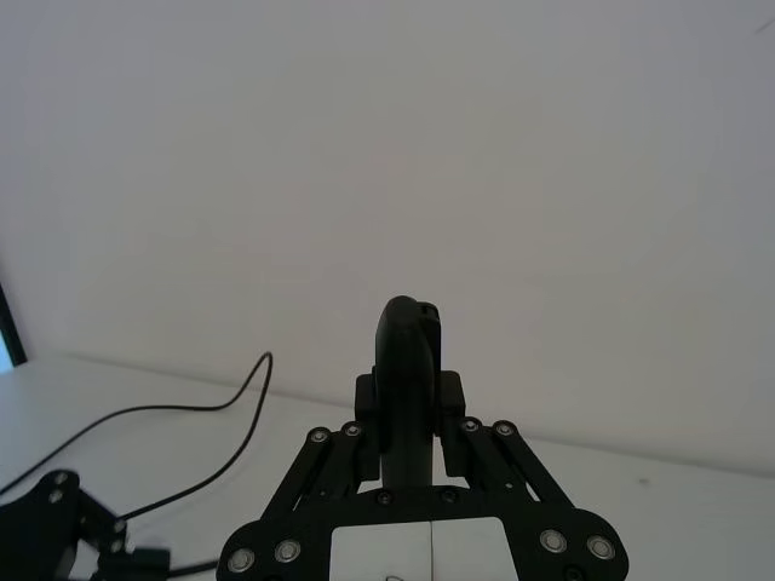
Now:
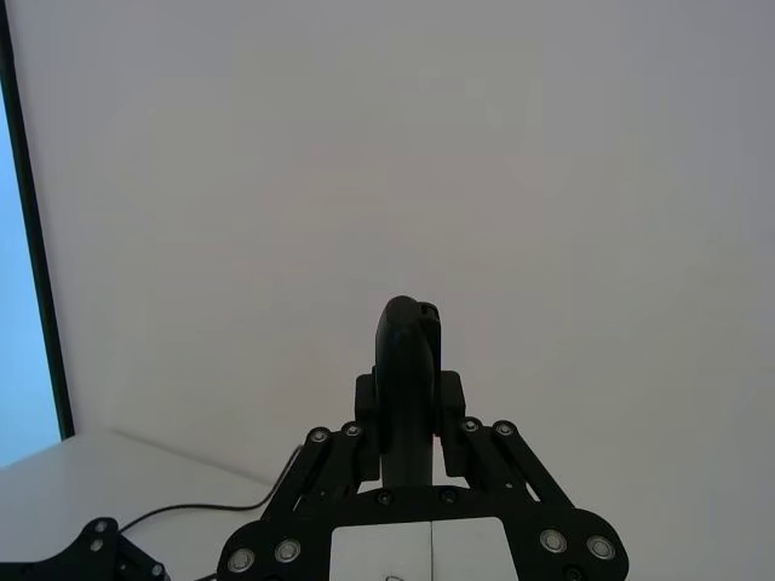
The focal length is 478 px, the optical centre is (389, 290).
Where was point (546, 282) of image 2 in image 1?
[513, 124]
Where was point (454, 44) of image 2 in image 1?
out of view
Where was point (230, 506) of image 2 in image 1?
[196, 409]
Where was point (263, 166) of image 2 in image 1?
[189, 25]
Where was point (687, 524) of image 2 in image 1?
[664, 372]
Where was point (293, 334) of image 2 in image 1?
[245, 221]
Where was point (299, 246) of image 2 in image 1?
[240, 117]
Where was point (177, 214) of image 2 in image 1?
[100, 98]
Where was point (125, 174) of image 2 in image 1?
[31, 55]
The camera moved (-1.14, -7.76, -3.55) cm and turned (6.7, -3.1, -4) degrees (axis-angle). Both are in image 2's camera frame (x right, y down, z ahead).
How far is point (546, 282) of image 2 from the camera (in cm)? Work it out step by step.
Same point in image 1: (513, 124)
Lens distortion: small
Corrected for the turn = (513, 124) rotated by (-6.7, 3.1, 4) degrees = (546, 192)
Disparity in y = 192 - 282 = -90 px
Pixels from centre = 192 - 290 = -98 px
Depth = (focal length * move down - pixels from centre * move ahead) / disparity = (478 * (-7.76) - (-98) * (-3.55)) / (-90) = (-3709.28 - 347.9) / (-90) = -4057.18 / (-90) = 45.1 cm
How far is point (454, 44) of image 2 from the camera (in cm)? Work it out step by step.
Same point in image 1: out of view, so can't triangulate
Depth by eye ~ 42.6 cm
